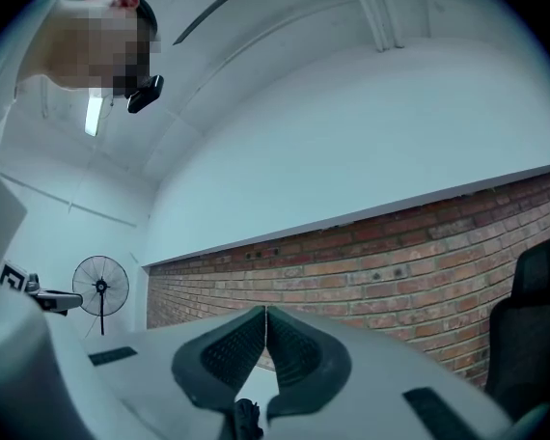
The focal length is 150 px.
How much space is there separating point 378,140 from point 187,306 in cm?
167.9

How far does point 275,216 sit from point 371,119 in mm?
659

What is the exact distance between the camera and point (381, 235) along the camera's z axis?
515 mm

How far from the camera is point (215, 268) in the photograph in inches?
38.09

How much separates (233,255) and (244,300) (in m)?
0.296

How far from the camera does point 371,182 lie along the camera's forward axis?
0.483 m

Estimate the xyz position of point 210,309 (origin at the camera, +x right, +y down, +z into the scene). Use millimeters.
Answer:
(-448, 619, 862)

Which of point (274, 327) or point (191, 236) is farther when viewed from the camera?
point (191, 236)

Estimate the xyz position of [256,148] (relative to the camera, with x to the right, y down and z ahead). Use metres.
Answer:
(-0.123, -0.483, 0.931)

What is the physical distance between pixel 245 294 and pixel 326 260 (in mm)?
489

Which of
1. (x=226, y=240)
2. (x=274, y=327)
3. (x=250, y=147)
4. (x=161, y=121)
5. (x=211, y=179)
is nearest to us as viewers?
(x=274, y=327)

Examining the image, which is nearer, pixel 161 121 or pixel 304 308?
pixel 304 308

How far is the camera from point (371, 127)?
545mm

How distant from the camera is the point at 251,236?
2.266ft

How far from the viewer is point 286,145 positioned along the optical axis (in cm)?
78.6

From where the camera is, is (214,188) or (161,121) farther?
(161,121)

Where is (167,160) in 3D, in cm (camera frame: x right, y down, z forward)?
(-173.2, -99.8, 198.4)

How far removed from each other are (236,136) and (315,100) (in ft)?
2.248

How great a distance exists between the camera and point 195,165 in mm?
1484

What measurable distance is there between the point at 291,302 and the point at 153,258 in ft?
5.837

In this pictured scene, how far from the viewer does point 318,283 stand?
58.4 centimetres

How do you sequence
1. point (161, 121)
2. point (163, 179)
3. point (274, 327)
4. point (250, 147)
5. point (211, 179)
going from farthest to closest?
point (163, 179)
point (161, 121)
point (211, 179)
point (250, 147)
point (274, 327)

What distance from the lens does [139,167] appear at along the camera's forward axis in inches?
76.95
